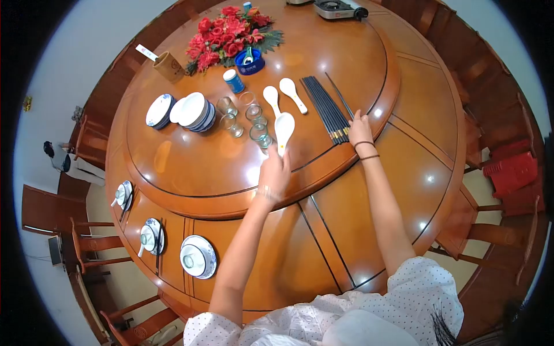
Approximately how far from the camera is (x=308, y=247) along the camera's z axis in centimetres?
48.8

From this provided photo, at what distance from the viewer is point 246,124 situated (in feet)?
1.753

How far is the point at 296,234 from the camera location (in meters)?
0.507

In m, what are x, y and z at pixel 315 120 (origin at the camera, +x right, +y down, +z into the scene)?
(0.090, -0.175, 0.525)

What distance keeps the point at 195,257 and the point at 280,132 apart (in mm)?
521

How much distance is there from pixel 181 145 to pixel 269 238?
0.451 metres

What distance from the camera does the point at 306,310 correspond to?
245mm

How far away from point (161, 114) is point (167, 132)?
0.105m

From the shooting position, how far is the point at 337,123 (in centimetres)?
48.4

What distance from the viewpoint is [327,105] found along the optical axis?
501mm

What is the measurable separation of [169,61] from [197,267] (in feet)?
2.898

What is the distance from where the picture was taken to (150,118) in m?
0.580

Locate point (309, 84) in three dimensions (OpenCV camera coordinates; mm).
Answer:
(78, -312, 533)

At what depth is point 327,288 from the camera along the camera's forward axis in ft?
1.436

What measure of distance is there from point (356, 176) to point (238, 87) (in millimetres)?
486

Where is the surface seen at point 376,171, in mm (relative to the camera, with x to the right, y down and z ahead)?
(195, -11, 351)

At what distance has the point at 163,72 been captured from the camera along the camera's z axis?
589 mm

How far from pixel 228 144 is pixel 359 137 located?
0.386 meters
